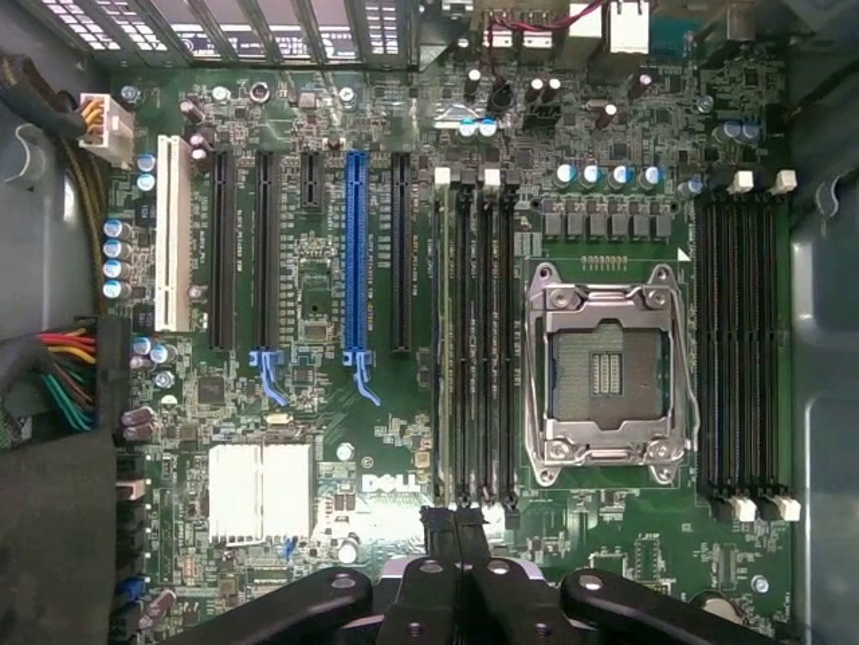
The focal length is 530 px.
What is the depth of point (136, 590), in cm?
23.6
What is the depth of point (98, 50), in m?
0.23
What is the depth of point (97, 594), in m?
0.21
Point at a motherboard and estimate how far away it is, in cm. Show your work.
Position in the image: (446, 285)
Edge pixels: (134, 349), (788, 338)
Size in pixels = √((788 - 134)² + (349 - 338)²) = 654 px
True size ≈ 30.6 cm
Depth = focal length · true size / size in pixels = 530 · 30.6 / 654 = 24.8 cm
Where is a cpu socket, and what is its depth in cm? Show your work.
Position in the image: (610, 397)
Edge pixels: (609, 286), (611, 466)
Size in pixels = √((611 - 609)² + (466 - 286)²) = 180 px
True size ≈ 8.4 cm
Depth = focal length · true size / size in pixels = 530 · 8.4 / 180 = 24.7 cm
